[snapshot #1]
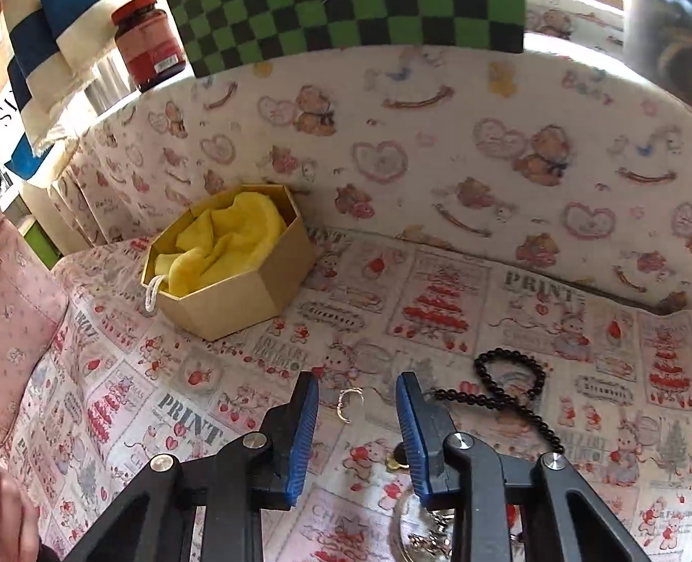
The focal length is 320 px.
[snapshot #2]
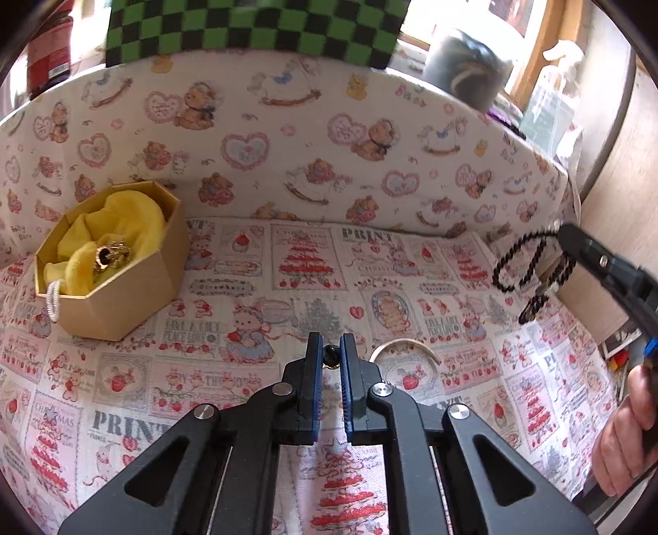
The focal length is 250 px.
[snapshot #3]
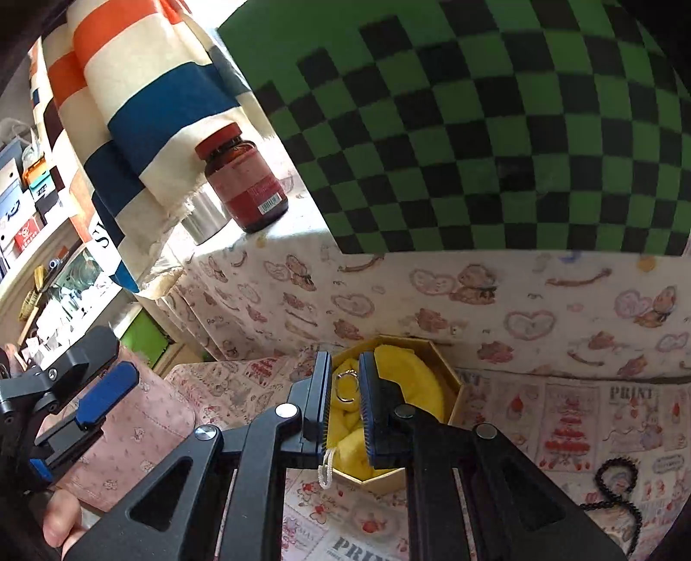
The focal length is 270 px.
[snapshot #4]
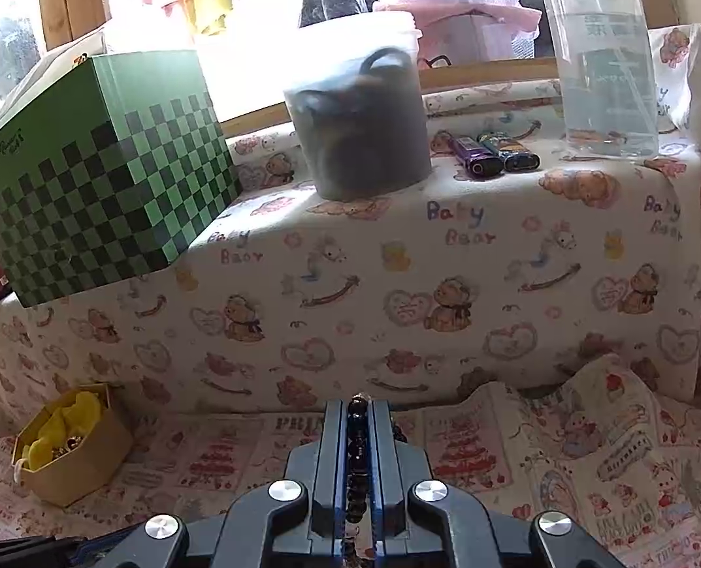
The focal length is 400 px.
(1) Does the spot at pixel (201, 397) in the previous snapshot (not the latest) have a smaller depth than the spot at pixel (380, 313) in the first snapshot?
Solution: No.
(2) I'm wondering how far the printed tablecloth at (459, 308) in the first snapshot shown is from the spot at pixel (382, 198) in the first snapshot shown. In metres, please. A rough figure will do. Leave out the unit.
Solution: 0.09
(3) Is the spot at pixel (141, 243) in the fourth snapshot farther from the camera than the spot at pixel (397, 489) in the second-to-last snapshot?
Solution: Yes.
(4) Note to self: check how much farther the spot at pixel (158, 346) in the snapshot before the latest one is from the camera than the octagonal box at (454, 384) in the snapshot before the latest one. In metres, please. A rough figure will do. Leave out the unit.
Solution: 0.89
